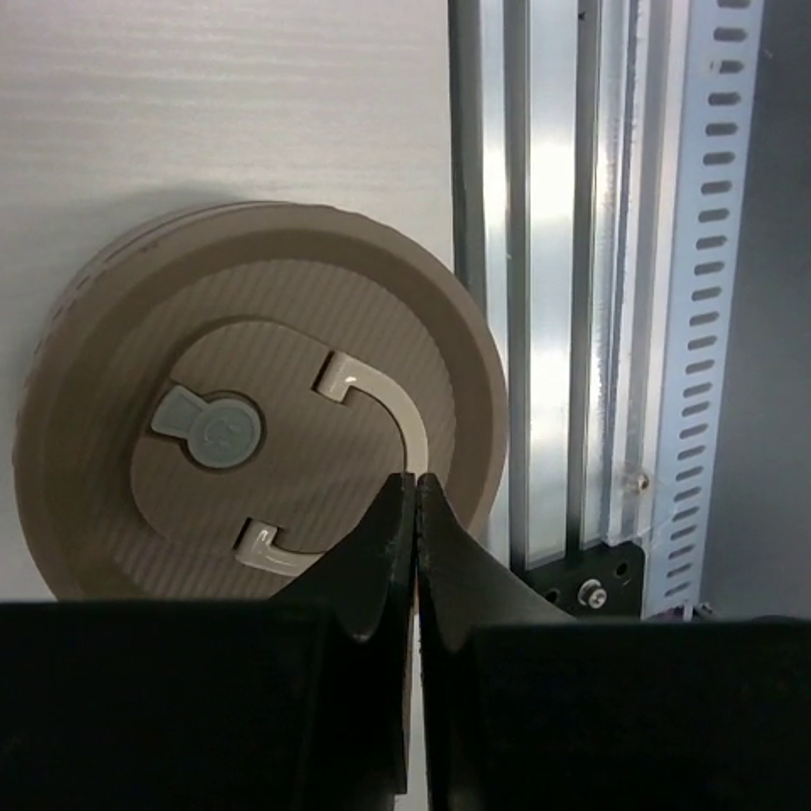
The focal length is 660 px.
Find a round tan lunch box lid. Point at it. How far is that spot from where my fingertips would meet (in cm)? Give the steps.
Where the fingertips would meet: at (413, 491), depth ≈ 14.9 cm
Round tan lunch box lid: at (255, 359), depth ≈ 14.3 cm
Ahead = object depth - fingertip depth = 14.3 - 14.9 = -0.6 cm
Right of the fingertips ≈ -3.4 cm
Down from the fingertips ≈ -2.9 cm
Total distance = sqrt(ahead^2 + right^2 + down^2) = sqrt((-0.6)^2 + (-3.4)^2 + (-2.9)^2) = 4.5 cm
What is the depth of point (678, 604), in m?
0.345
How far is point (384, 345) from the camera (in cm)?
16.0
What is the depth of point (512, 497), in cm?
27.3
